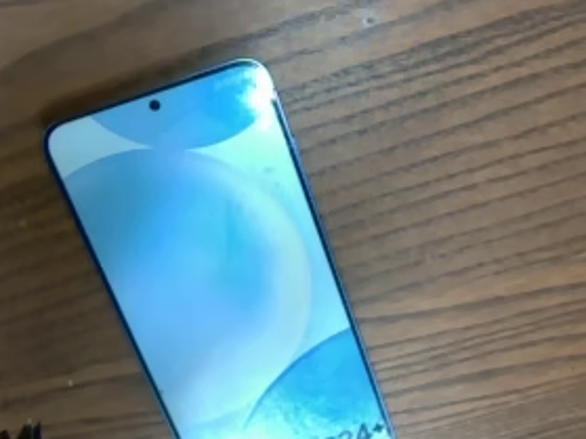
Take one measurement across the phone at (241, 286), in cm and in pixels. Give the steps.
Actual size ≈ 7.4 cm
Edge pixels: (126, 328), (330, 255)
Size in pixels = sqrt((330 - 126)^2 + (328 - 255)^2) = 217 px
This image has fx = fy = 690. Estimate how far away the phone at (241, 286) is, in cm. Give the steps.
Distance from the camera = focal length * actual size / size in pixels = 690 * 7.4 / 217 = 23.5 cm
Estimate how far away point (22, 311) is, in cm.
23.3
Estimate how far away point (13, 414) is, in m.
0.241
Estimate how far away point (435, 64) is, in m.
0.243
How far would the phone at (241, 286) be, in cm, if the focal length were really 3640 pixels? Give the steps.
Distance from the camera = focal length * actual size / size in pixels = 3640 * 7.4 / 217 = 124.1 cm
